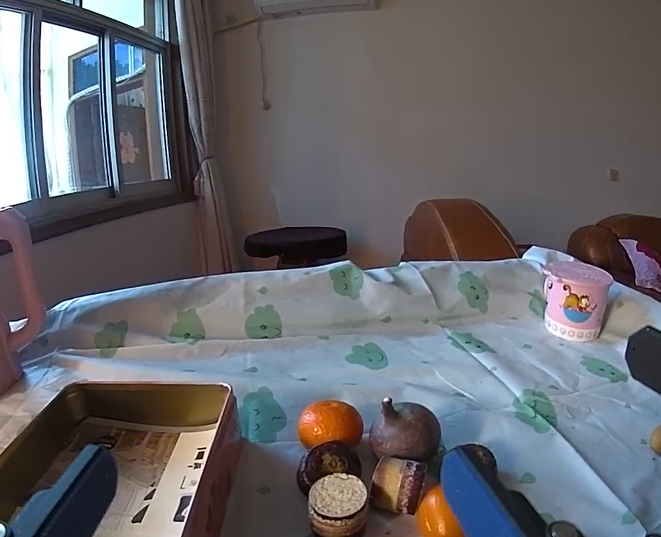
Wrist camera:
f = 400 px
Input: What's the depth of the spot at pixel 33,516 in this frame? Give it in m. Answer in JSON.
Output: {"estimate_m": 0.05}
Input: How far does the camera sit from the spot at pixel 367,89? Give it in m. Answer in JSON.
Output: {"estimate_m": 2.41}
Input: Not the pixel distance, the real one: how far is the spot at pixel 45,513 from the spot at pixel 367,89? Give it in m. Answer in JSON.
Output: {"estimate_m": 2.68}
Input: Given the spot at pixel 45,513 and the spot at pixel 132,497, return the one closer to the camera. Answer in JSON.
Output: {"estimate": "spot at pixel 45,513"}
